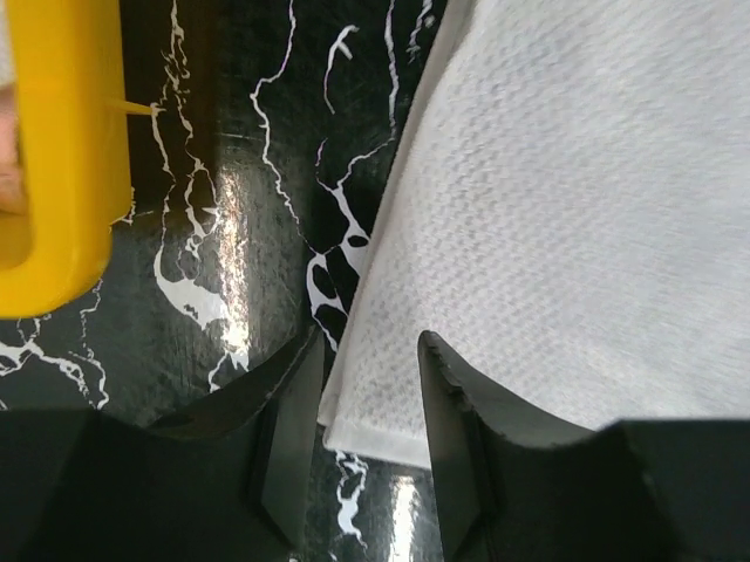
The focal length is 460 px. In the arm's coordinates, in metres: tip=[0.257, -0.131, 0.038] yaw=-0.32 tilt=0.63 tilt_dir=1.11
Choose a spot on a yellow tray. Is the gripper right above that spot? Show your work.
Yellow tray: pixel (66, 41)
Spot straight below the gripper: (364, 321)
Error right in the picture ≈ -0.066 m
Error up in the picture ≈ 0.079 m
Picture right, in the arm's axes = (cos(yaw), sin(yaw)) = (cos(-0.32), sin(-0.32)) = (0.949, -0.315)
Picture up, in the arm's axes = (-sin(yaw), cos(yaw)) = (0.315, 0.949)
Move = error right × picture right + error up × picture up = -0.066 × (0.949, -0.315) + 0.079 × (0.315, 0.949) = (-0.038, 0.096) m
Target = tip + move = (0.257, -0.131) + (-0.038, 0.096) = (0.219, -0.035) m
Distance to move = √((-0.038)² + 0.096²) = 0.103 m
Lined up (within 0.02 m)? 0.103 ≥ 0.02, so no
